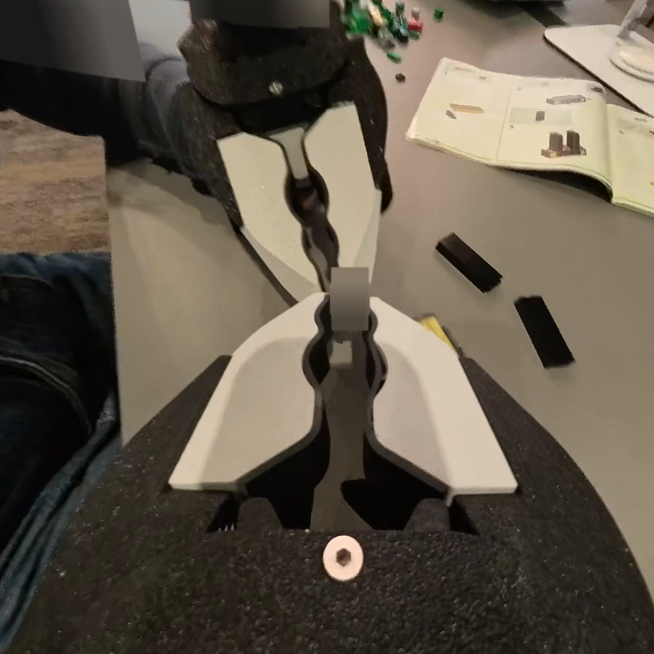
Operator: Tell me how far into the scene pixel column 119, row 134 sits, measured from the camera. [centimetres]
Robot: Maybe 25.8 cm.
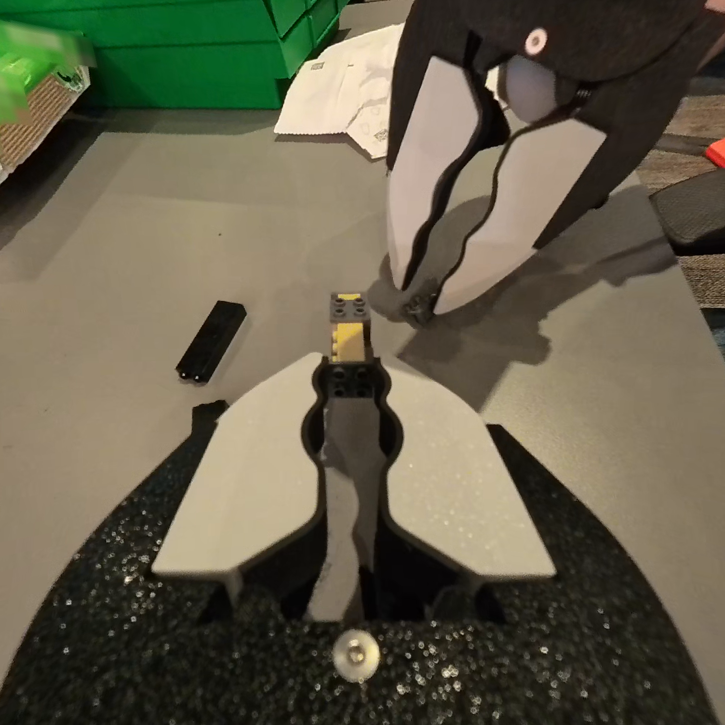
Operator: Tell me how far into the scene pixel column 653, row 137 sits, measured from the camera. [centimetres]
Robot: Maybe 12.8 cm.
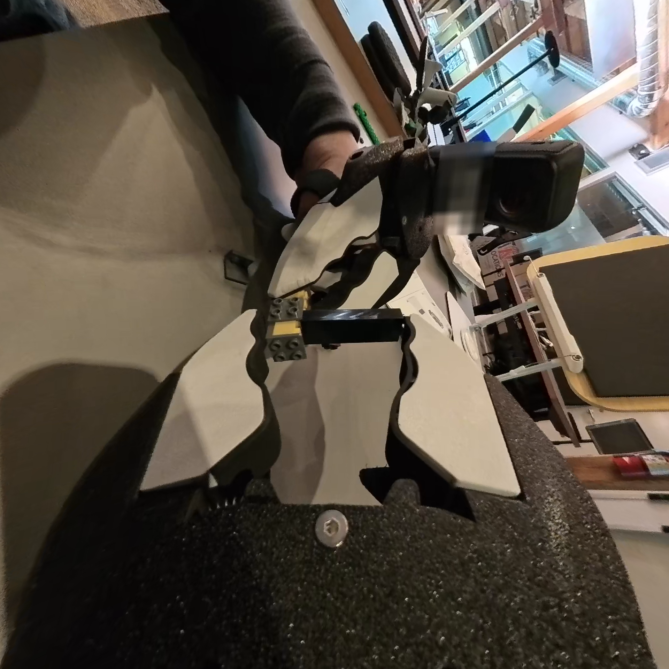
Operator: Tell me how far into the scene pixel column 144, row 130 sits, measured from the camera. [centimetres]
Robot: Maybe 16.5 cm.
